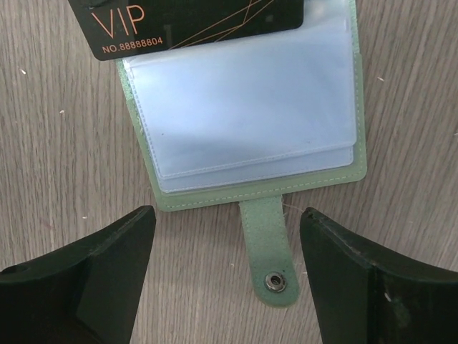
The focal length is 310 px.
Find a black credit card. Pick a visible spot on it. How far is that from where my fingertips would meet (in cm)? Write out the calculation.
Where the fingertips would meet: pixel (224, 213), depth ≈ 14.9 cm
Black credit card: pixel (130, 28), depth ≈ 11.9 cm
Ahead = object depth − fingertip depth = 11.9 − 14.9 = -3.0 cm
Right of the fingertips ≈ -3.6 cm
Down from the fingertips ≈ -7.5 cm
Distance = √(ahead² + right² + down²) = √((-3.0)² + (-3.6)² + (-7.5)²) = 8.8 cm
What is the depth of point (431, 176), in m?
0.152
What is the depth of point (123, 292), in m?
0.108
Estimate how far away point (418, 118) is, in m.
0.142
